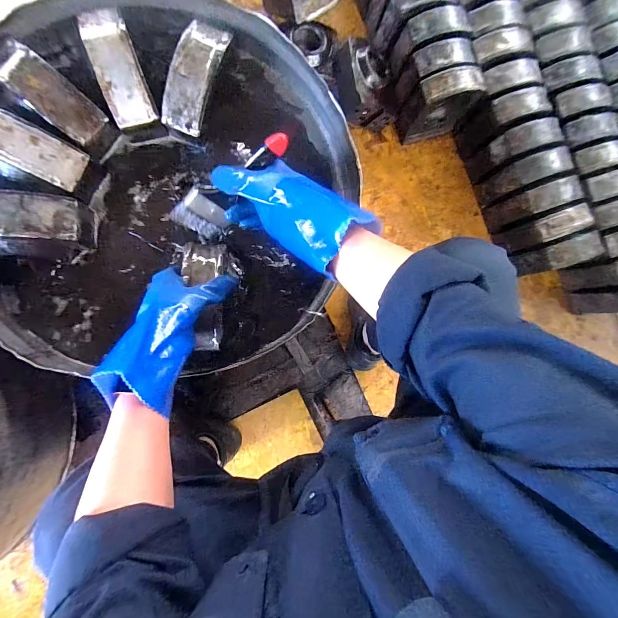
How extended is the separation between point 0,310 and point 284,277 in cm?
40.8

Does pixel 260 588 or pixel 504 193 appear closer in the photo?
pixel 260 588

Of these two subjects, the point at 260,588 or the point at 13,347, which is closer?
the point at 260,588

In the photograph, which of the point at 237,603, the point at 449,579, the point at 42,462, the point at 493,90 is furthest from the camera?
the point at 493,90

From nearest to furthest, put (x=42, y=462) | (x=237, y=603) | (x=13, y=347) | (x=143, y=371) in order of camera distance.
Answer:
(x=237, y=603)
(x=143, y=371)
(x=13, y=347)
(x=42, y=462)

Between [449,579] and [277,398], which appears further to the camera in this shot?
[277,398]

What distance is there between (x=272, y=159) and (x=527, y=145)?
0.69 metres

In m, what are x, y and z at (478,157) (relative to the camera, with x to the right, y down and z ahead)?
(0.462, -0.413, 0.856)

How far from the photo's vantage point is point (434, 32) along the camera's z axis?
733 mm

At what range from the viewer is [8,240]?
0.41 metres

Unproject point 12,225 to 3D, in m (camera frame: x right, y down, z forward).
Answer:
(-0.375, -0.106, 0.398)

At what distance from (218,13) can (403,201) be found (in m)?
0.58

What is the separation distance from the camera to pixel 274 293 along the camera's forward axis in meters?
0.52

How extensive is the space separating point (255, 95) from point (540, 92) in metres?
0.70

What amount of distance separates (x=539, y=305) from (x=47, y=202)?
1.10m

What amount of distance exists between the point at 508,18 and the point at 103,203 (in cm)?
101.6

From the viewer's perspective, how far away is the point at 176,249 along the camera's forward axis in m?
0.50

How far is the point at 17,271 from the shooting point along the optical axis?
0.46 meters

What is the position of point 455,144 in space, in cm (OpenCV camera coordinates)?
(41.3, -46.4, 88.9)

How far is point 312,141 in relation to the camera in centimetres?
54.5

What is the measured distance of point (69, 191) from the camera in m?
0.43

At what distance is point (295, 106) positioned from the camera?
53.5 cm

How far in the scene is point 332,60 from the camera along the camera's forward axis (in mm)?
782
